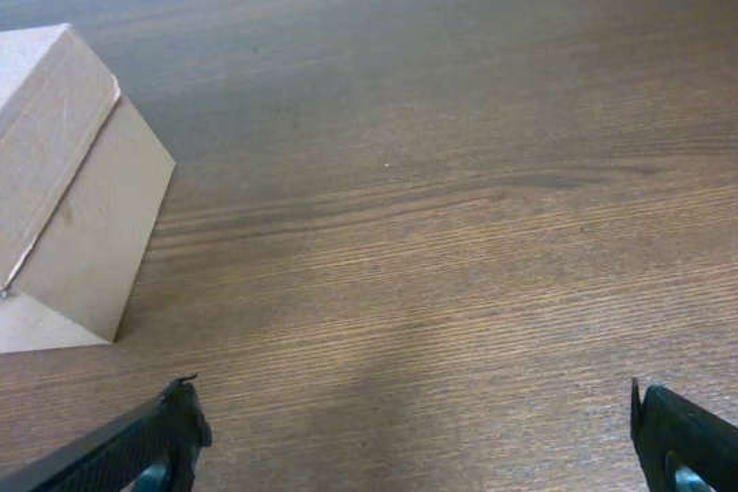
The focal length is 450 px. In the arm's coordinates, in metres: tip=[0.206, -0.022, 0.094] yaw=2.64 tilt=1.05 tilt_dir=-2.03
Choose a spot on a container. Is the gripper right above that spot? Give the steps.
Container: pixel (63, 178)
Going straight down, the gripper lands at: (442, 481)
Error right in the image ≈ -0.175 m
Error up in the image ≈ 0.119 m
Image right, in the arm's axes = (cos(yaw), sin(yaw)) = (cos(2.64), sin(2.64)) = (-0.877, 0.481)
Image up, in the arm's axes = (-sin(yaw), cos(yaw)) = (-0.481, -0.877)
Move = error right * image right + error up * image up = -0.175 * (-0.877, 0.481) + 0.119 * (-0.481, -0.877) = (0.096, -0.189) m
Goal = tip + move = (0.206, -0.022) + (0.096, -0.189) = (0.302, -0.211) m
Distance to move = sqrt(0.096^2 + (-0.189)^2) = 0.212 m
Lined up (within 0.02 m)? 0.212 >= 0.02, so no
